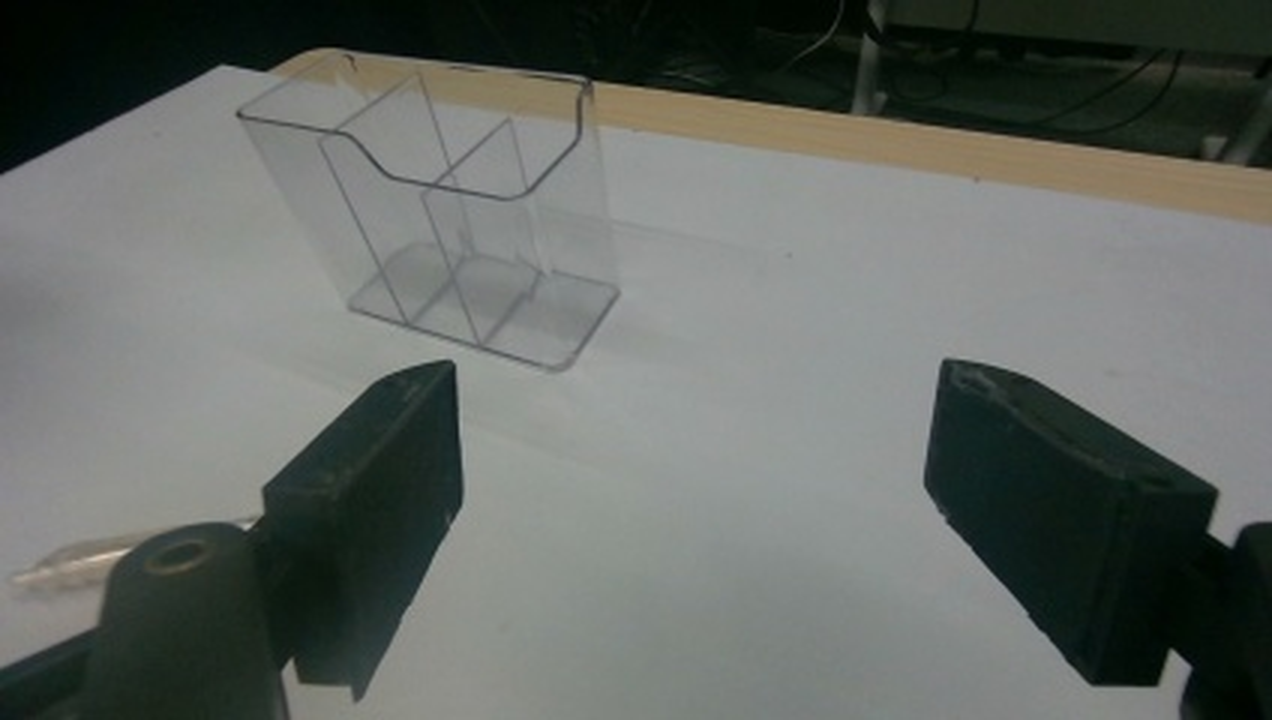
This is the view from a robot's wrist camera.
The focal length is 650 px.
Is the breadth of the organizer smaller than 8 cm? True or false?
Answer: False
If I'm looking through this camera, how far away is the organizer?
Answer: About 29.2 cm
